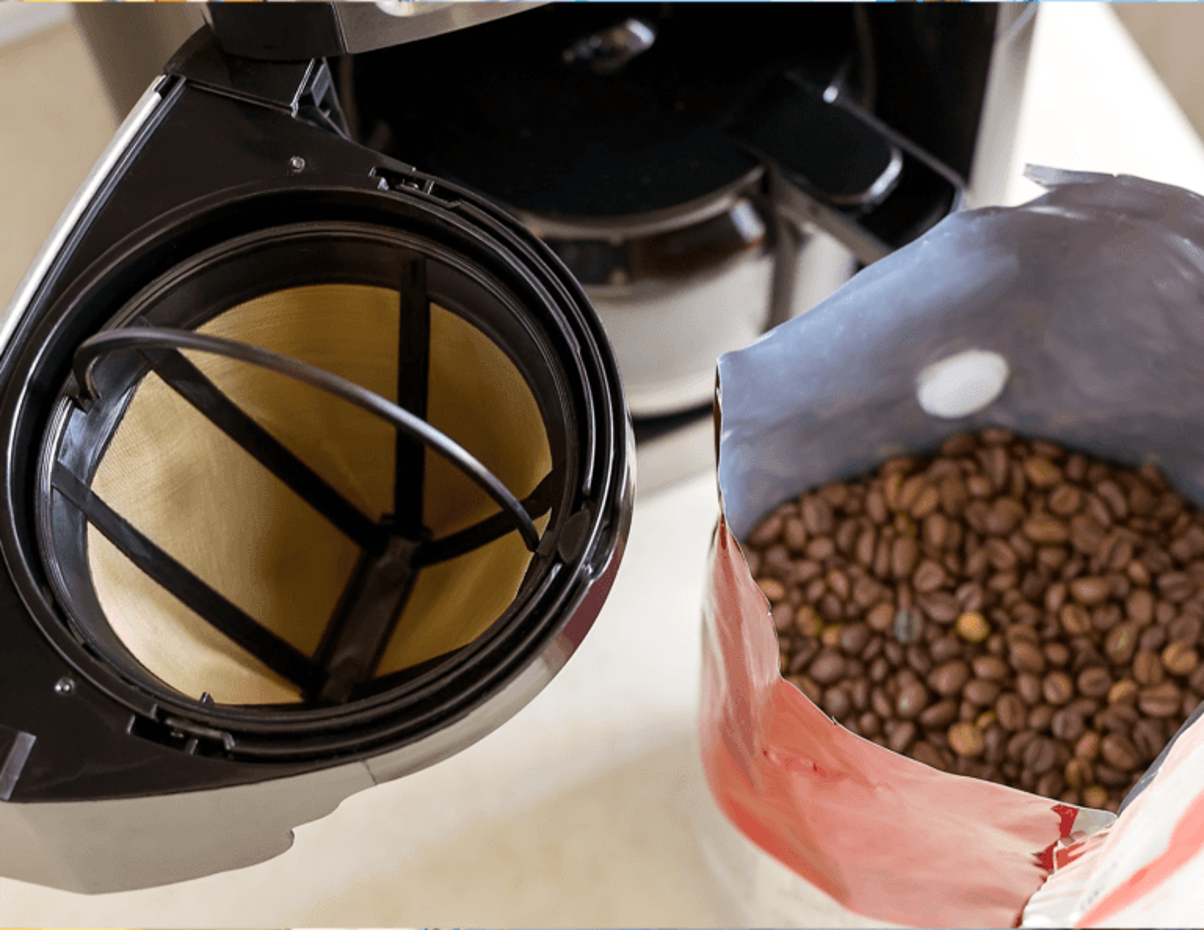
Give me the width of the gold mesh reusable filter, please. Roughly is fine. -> Roughly 11cm.
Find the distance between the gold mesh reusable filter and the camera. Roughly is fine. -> Roughly 41cm.
